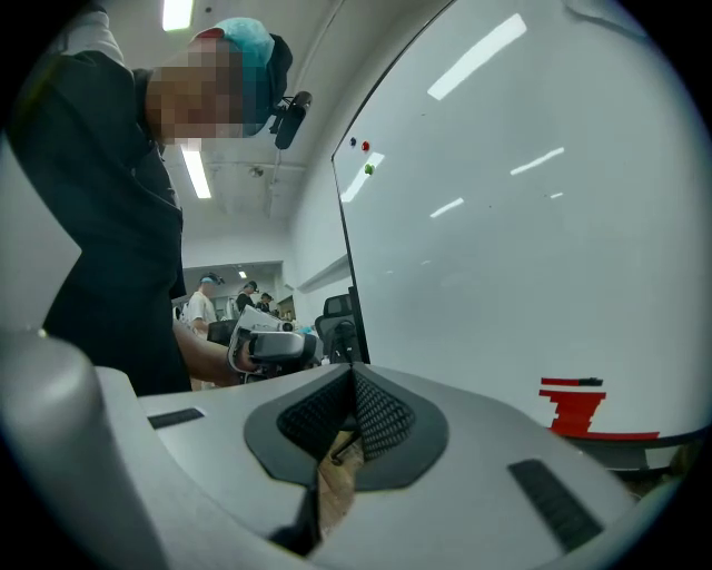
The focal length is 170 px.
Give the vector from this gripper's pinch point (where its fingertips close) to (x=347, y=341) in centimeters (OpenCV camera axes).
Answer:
(-4.9, 34.0, 100.7)

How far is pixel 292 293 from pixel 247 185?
7.827 ft

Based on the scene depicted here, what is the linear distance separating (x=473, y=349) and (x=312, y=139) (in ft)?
8.078

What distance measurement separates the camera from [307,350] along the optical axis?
0.148 meters

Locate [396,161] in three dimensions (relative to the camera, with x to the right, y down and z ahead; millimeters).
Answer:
(97, -291, 346)

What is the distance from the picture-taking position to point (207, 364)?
0.212m

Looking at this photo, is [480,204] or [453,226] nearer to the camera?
[480,204]

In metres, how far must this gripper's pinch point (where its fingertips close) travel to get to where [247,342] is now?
0.163

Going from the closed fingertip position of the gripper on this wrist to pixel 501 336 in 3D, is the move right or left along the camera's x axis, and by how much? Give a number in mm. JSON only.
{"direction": "right", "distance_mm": 236}

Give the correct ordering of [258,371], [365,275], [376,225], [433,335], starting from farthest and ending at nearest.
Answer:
[365,275]
[376,225]
[433,335]
[258,371]

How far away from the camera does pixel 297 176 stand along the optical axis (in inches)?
89.43

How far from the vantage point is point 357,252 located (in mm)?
552

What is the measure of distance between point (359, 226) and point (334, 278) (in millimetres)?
1496

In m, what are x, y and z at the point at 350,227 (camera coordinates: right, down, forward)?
(-0.017, -0.196, 0.570)

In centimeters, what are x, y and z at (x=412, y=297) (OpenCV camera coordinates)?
(12.9, 3.2, 37.3)

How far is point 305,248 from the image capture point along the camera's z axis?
252.6 cm

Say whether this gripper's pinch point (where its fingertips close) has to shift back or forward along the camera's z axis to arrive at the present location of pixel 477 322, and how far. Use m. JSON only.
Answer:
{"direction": "forward", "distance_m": 0.139}

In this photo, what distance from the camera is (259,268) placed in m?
4.069

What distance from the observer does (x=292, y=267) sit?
11.338 feet

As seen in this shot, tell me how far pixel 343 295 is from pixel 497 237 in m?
1.309

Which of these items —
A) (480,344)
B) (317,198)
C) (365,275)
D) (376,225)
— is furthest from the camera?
(317,198)

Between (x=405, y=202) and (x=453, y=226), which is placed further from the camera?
(x=405, y=202)

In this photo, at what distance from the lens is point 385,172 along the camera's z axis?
1.260ft

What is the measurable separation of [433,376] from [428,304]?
0.168 meters

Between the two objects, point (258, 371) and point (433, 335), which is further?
point (433, 335)

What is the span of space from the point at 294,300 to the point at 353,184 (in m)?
3.409

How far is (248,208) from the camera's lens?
2873 mm
